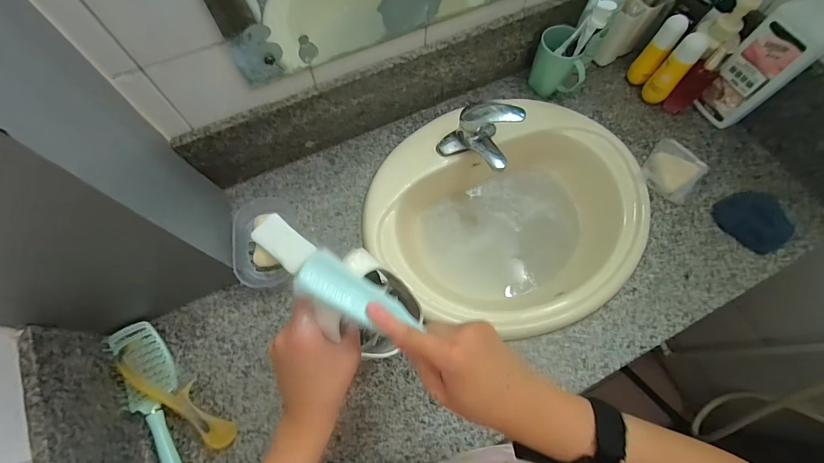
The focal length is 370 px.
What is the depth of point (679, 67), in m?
0.712
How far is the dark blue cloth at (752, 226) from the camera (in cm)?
68.3
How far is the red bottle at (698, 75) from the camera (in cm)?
71.6
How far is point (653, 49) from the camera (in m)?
0.734
